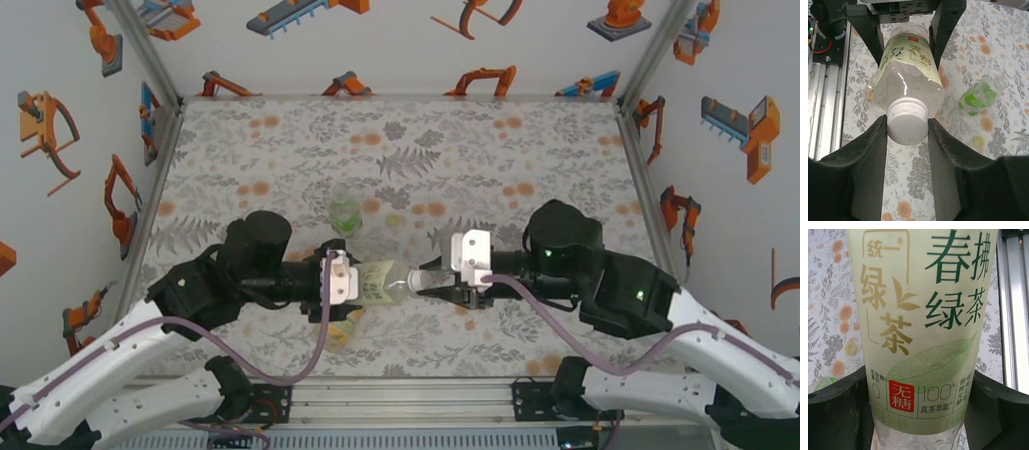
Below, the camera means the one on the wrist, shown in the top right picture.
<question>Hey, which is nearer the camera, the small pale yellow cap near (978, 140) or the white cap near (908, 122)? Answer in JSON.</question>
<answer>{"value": "white cap"}</answer>
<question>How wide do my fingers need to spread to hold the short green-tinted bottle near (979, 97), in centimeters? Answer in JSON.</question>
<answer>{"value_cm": 6.3}</answer>
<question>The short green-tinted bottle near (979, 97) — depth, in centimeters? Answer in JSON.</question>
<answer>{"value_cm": 46.5}</answer>
